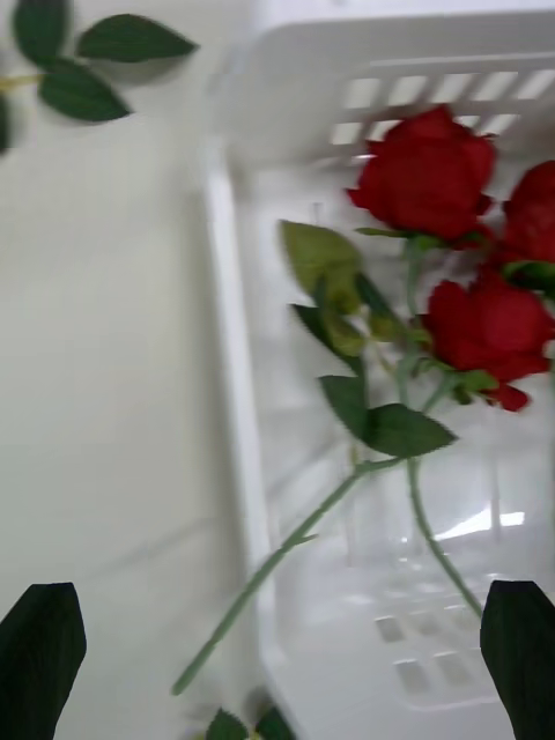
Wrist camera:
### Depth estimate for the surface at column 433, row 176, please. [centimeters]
Roughly 24 cm from the viewpoint.

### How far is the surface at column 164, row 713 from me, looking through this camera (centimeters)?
Depth: 32 cm.

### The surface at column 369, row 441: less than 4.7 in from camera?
No.

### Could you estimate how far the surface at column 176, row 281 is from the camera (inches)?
That's 12 in.

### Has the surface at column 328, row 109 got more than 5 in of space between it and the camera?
Yes.

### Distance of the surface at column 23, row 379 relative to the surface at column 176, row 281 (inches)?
Straight line: 5 in.

